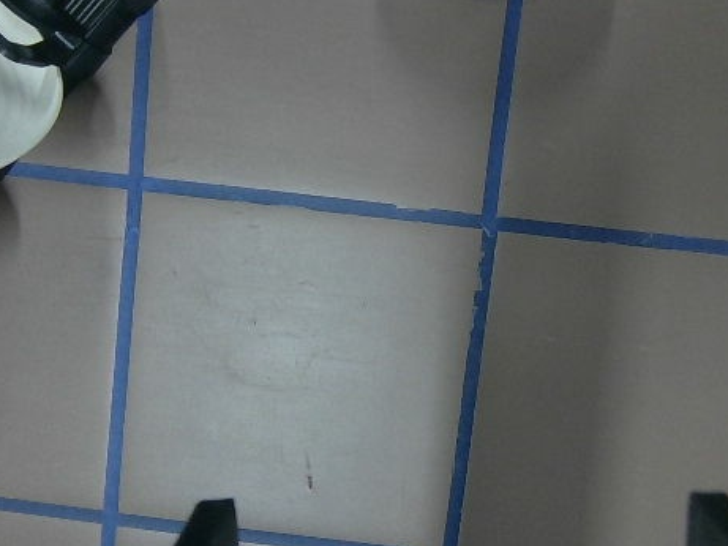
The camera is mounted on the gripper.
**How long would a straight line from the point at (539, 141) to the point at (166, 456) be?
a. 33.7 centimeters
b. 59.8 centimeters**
a

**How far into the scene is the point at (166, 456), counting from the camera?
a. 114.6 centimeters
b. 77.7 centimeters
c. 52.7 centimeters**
c

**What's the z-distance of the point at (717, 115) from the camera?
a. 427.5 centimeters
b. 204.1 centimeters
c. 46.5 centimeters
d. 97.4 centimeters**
c

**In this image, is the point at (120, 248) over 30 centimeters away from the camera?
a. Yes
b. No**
a

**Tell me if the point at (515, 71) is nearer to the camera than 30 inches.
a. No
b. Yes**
b

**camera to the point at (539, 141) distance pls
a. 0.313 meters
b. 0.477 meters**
b

